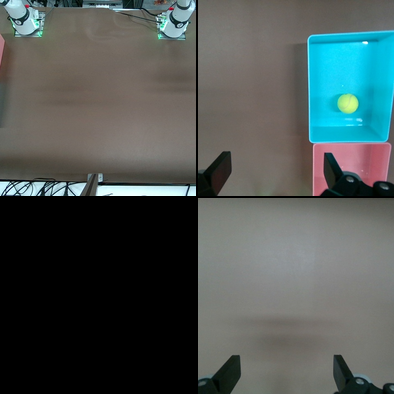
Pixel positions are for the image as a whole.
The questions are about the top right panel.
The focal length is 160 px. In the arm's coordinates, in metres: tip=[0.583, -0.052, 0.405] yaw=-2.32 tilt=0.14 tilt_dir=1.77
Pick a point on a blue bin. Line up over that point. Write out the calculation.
Blue bin: at (315, 82)
Going straight down, the gripper lands at: (294, 89)
Gap right in the picture: about 0.075 m
Gap up in the picture: about 0.026 m
Picture right, in the arm's axes = (cos(yaw), sin(yaw)) = (cos(-2.32), sin(-2.32)) = (-0.681, -0.732)
Picture up, in the arm's axes = (-sin(yaw), cos(yaw)) = (0.732, -0.681)
Move = gap right * picture right + gap up * picture up = 0.075 * (-0.681, -0.732) + 0.026 * (0.732, -0.681) = (-0.032, -0.073) m
Goal = tip + move = (0.583, -0.052) + (-0.032, -0.073) = (0.551, -0.125) m
Length of the move = sqrt((-0.032)^2 + (-0.073)^2) = 0.080 m
Lined up to begin with (within 0.02 m)? 0.080 >= 0.02, so no
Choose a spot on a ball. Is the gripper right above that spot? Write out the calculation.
Ball: at (348, 102)
Going straight down, the gripper lands at: (294, 89)
Gap right in the picture: about 0.174 m
Gap up in the picture: about -0.033 m
Picture right, in the arm's axes = (cos(yaw), sin(yaw)) = (cos(-2.32), sin(-2.32)) = (-0.681, -0.732)
Picture up, in the arm's axes = (-sin(yaw), cos(yaw)) = (0.732, -0.681)
Move = gap right * picture right + gap up * picture up = 0.174 * (-0.681, -0.732) + (-0.033) * (0.732, -0.681) = (-0.143, -0.105) m
Goal = tip + move = (0.583, -0.052) + (-0.143, -0.105) = (0.440, -0.157) m
Length of the move = sqrt((-0.143)^2 + (-0.105)^2) = 0.177 m
Lined up (within 0.02 m)? 0.177 >= 0.02, so no
